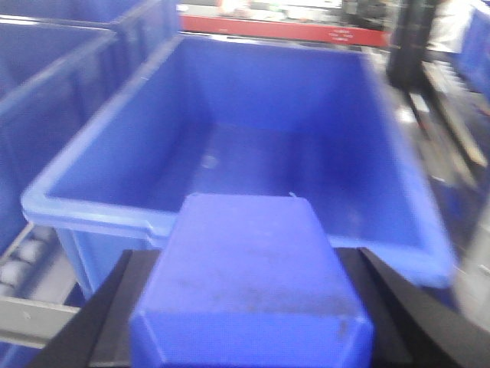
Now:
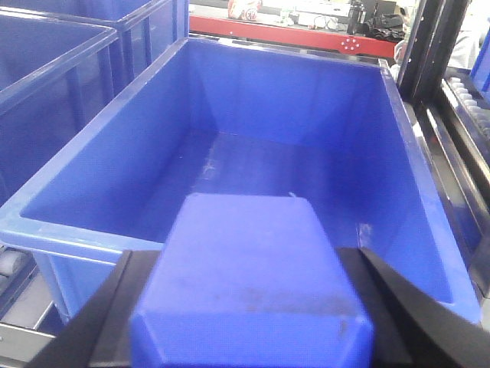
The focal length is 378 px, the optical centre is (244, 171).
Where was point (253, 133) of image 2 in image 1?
[248, 123]
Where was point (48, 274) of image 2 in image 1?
[71, 249]
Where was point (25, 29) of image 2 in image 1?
[27, 35]
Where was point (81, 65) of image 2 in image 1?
[83, 66]
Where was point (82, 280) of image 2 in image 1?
[101, 253]
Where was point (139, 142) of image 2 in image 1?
[142, 134]
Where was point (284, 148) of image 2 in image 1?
[278, 136]
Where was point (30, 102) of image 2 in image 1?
[40, 102]
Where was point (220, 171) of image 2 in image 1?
[218, 160]
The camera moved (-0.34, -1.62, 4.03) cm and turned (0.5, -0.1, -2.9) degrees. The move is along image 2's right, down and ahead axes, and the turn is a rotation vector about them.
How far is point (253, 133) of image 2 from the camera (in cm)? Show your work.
In image 1: (248, 123)
Lens distortion: small
Corrected for the turn = (248, 123) rotated by (-0.5, 0.1, 2.9) degrees = (251, 127)
Parallax in y = 127 - 133 = -6 px, too small to triangulate
Depth ≈ 72.5 cm
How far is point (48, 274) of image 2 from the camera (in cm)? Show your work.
In image 1: (71, 249)
Lens distortion: small
Corrected for the turn = (71, 249) rotated by (-0.5, 0.1, 2.9) degrees = (68, 244)
Parallax in y = 244 - 274 = -30 px
Pixels from centre = 244 - 171 = 73 px
Depth = (focal length * move down - pixels from centre * move ahead) / parallax = (378 * (-1.62) - 73 * 4.03) / (-30) = (-612.36 - 294.19) / (-30) = -906.55 / (-30) = 30.2 cm
